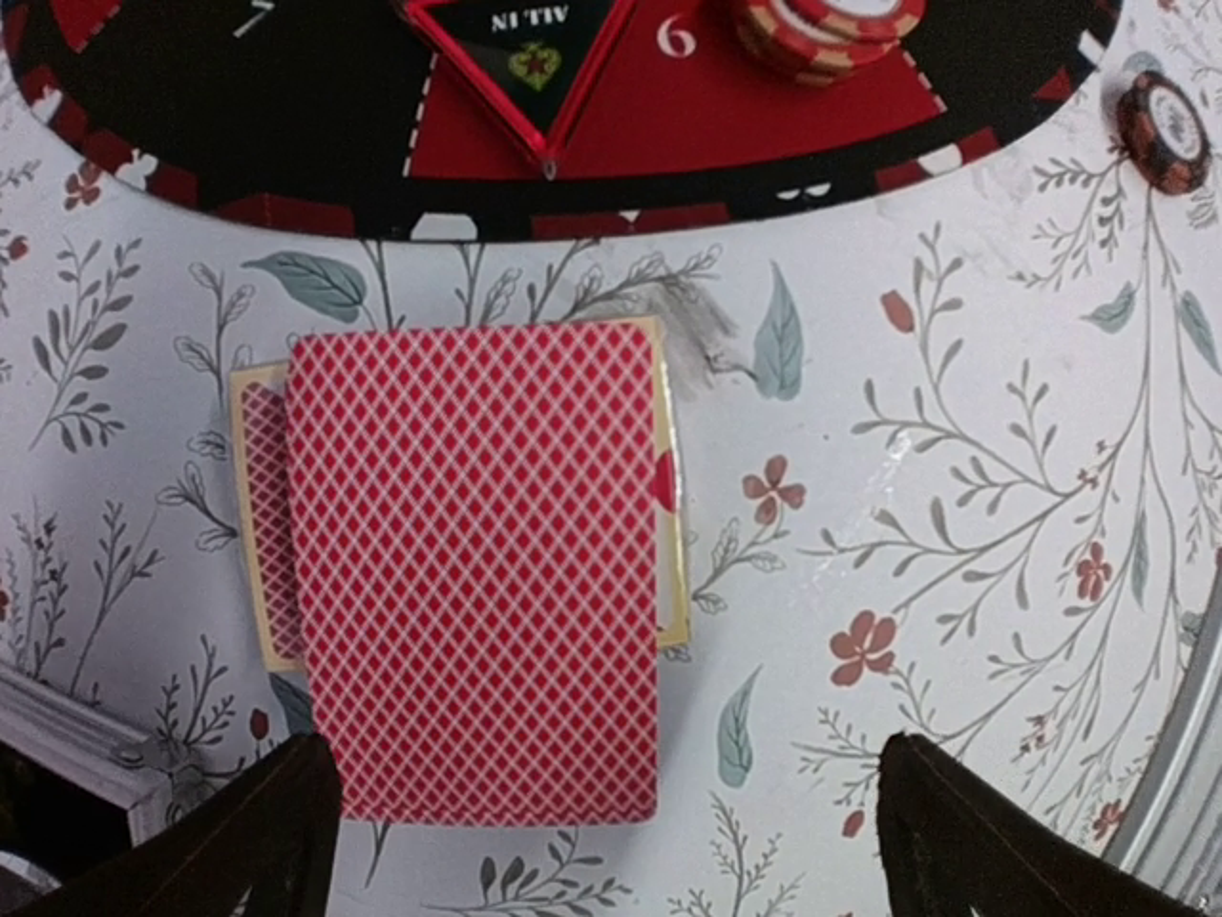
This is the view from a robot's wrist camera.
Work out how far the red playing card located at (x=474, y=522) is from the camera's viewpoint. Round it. ~4 in.
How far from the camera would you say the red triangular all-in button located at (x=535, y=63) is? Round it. ~5 in.
